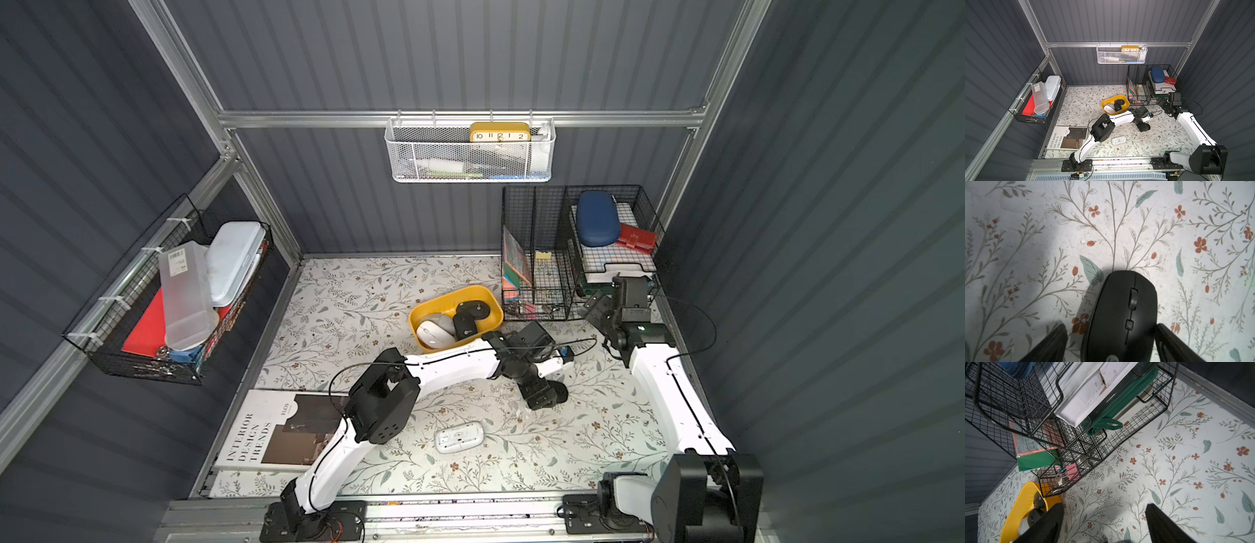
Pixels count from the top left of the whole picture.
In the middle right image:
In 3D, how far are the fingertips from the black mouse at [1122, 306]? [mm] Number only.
29

